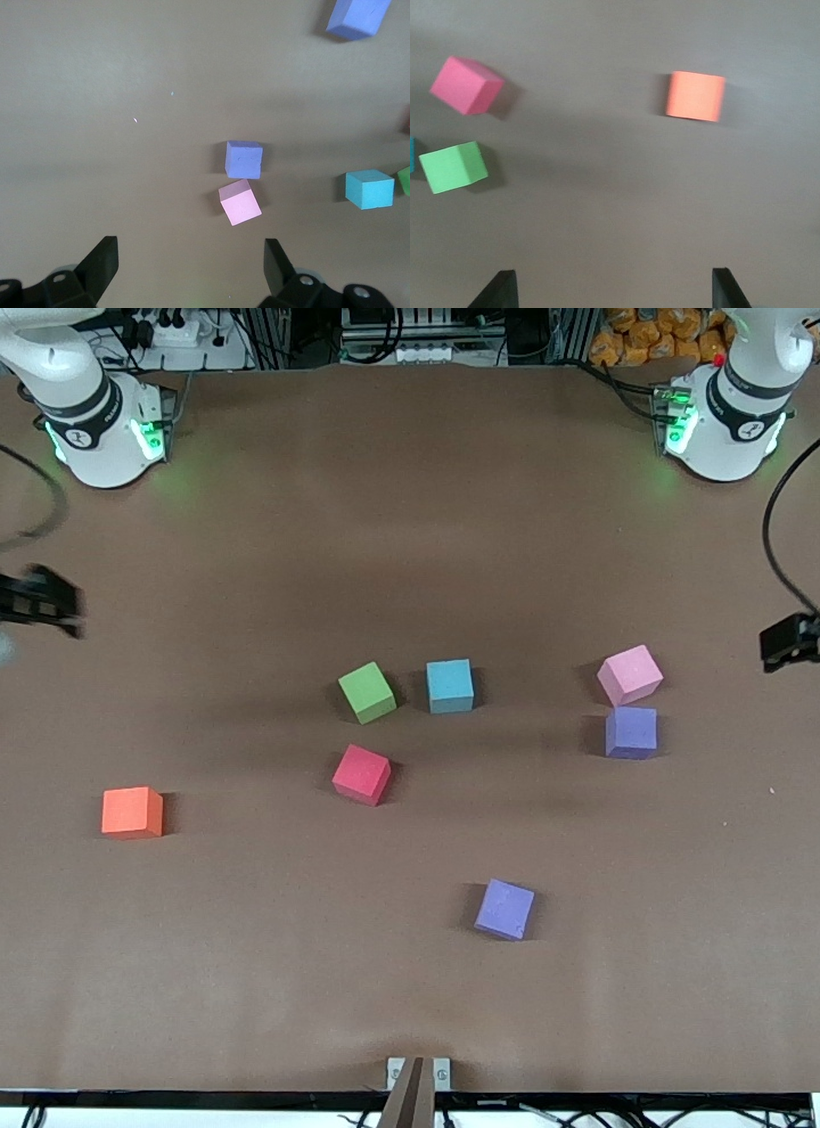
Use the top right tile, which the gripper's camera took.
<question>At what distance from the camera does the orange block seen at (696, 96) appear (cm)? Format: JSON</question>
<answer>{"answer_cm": 43.2}</answer>
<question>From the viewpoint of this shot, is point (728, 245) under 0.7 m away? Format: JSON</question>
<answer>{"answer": true}</answer>
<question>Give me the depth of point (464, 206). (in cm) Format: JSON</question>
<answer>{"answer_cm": 56.9}</answer>
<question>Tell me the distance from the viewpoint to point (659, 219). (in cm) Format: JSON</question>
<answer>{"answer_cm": 52.8}</answer>
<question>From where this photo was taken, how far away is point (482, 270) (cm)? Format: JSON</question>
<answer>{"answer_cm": 58.5}</answer>
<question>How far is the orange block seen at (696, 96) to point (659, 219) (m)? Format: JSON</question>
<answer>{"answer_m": 0.207}</answer>
